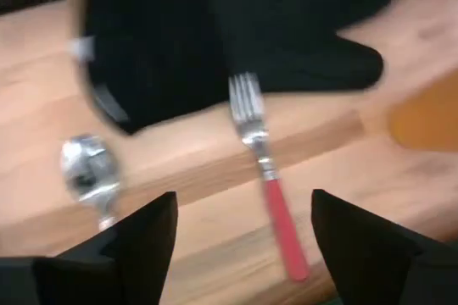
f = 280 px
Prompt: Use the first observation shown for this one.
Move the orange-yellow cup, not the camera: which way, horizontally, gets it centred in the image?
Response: left

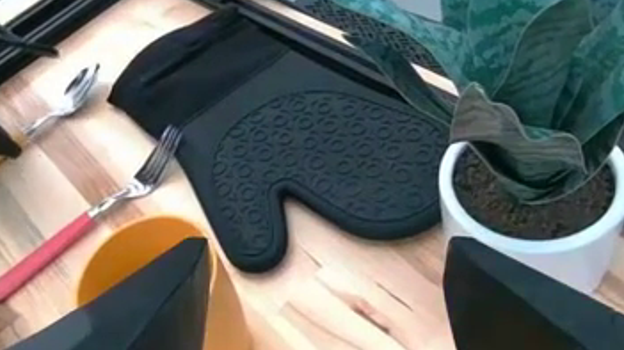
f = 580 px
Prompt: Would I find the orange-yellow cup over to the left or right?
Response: left

